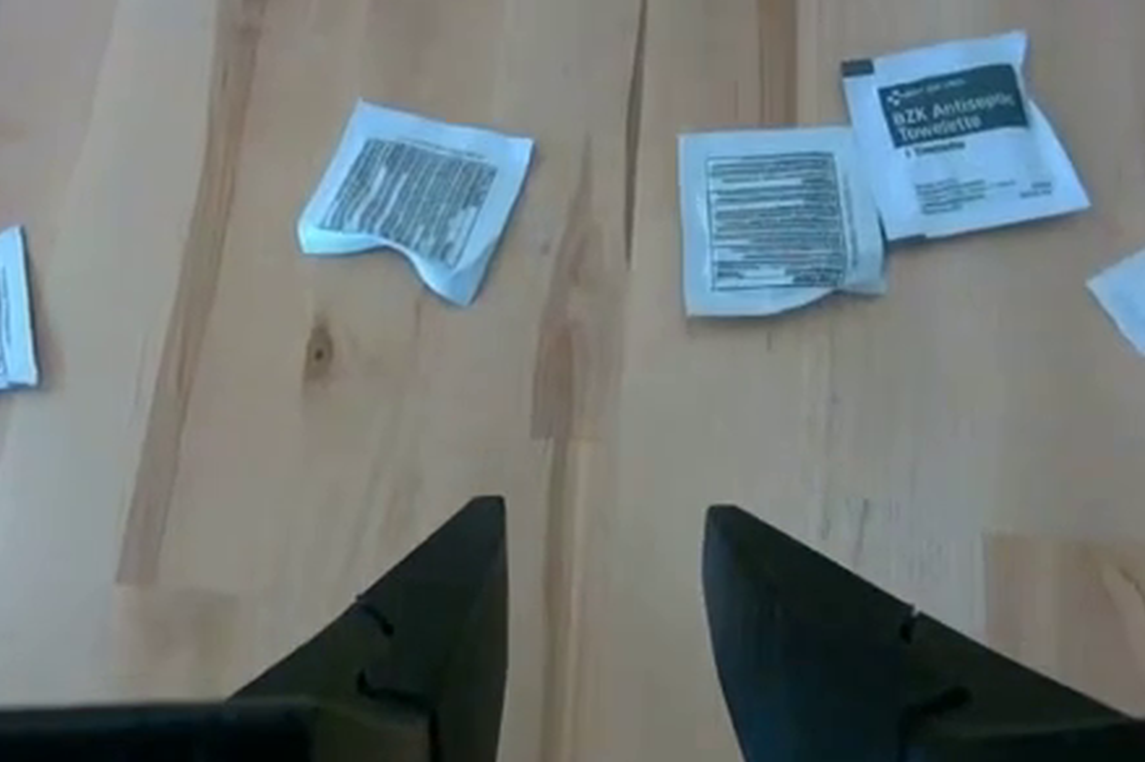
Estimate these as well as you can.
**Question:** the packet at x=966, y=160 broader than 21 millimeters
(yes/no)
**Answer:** yes

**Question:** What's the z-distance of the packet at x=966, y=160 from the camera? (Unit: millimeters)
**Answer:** about 220 millimeters

